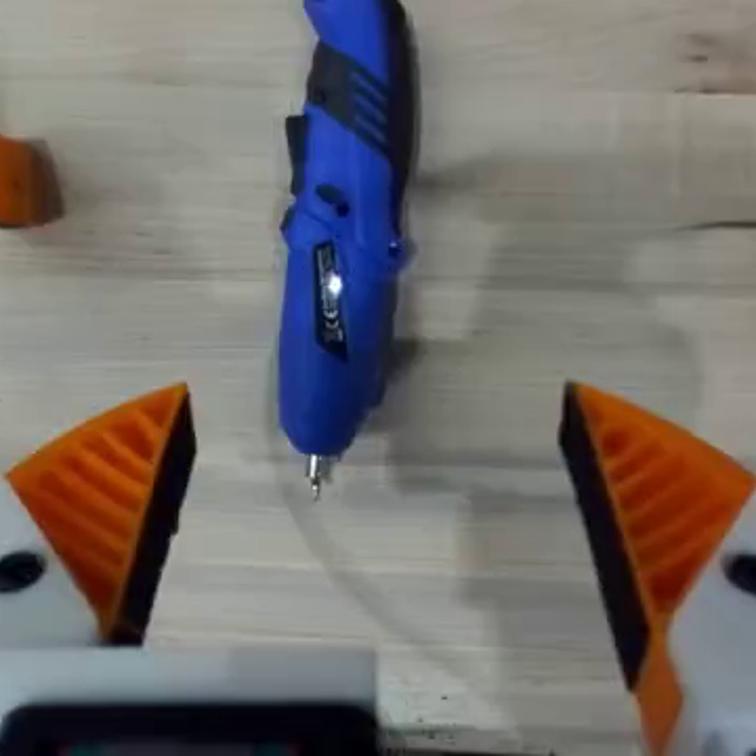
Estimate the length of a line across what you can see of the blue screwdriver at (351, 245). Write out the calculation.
Real span ≈ 5.4 cm
Endpoints: (283, 243), (407, 248)
Span in pixels = sqrt((407 - 283)^2 + (248 - 243)^2) = 124 px
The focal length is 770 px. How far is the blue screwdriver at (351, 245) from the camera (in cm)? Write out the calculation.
Distance = focal length * real span / span in pixels = 770 * 5.4 / 124 = 33.5 cm
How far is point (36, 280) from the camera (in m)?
0.377
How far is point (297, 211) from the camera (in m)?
0.332
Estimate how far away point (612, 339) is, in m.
0.368
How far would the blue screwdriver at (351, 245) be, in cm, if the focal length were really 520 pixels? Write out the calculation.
Distance = focal length * real span / span in pixels = 520 * 5.4 / 124 = 22.6 cm
